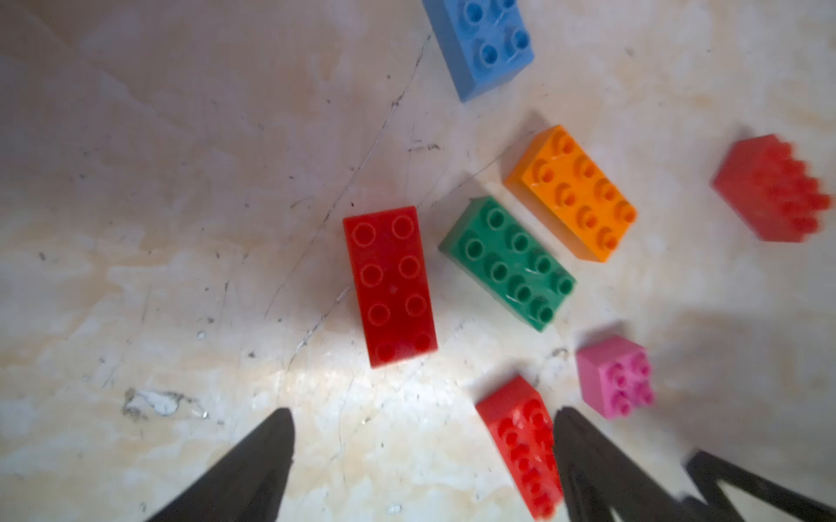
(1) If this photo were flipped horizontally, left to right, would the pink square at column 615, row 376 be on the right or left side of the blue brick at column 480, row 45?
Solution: left
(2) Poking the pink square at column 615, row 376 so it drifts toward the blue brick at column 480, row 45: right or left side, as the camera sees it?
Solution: right
